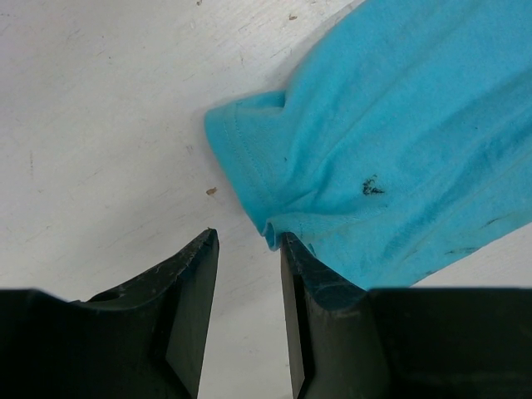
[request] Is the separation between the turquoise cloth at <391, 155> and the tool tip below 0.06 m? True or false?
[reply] False
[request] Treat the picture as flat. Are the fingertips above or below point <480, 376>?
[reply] Above
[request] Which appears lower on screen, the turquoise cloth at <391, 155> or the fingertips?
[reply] The fingertips
